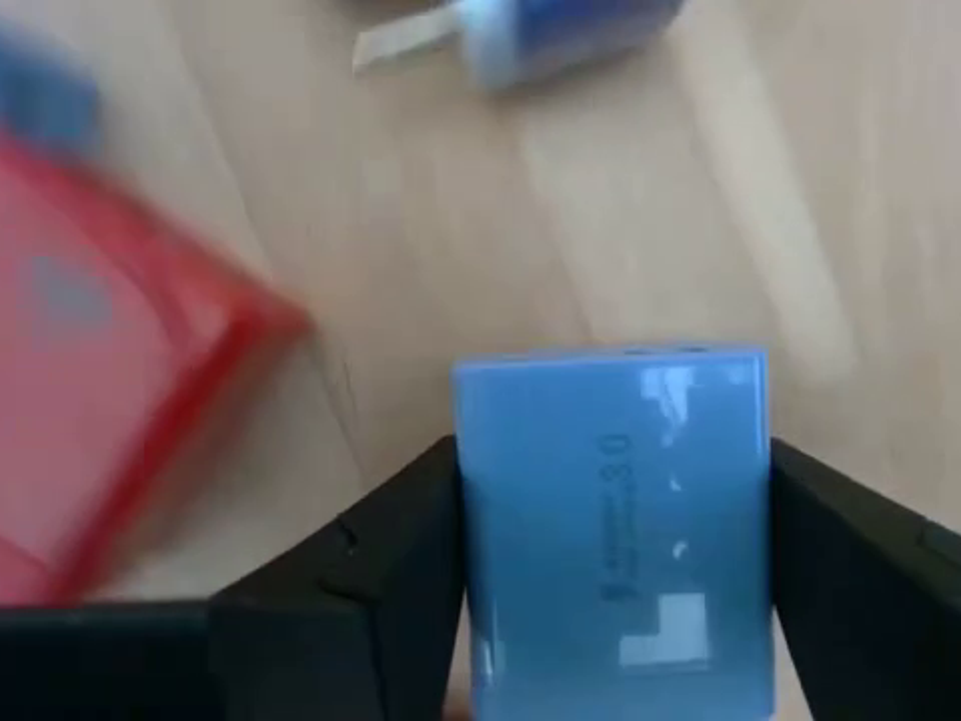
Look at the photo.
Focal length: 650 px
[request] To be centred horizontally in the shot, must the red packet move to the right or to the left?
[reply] right
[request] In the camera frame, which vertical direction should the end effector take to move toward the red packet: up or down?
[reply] up
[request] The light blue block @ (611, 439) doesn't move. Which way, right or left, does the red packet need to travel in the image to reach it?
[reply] right
